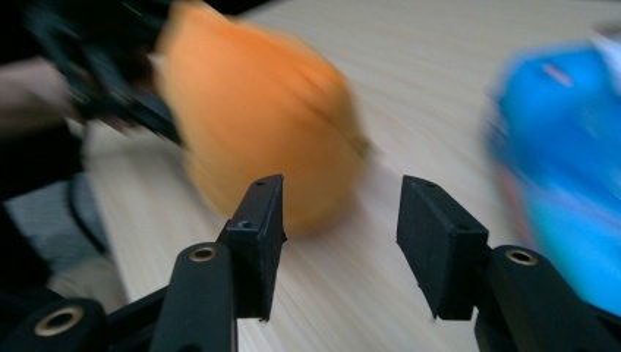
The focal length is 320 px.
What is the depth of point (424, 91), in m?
0.326
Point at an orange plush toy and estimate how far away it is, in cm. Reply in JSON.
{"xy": [257, 94], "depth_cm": 15.1}
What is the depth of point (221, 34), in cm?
15.8
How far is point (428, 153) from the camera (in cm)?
26.0
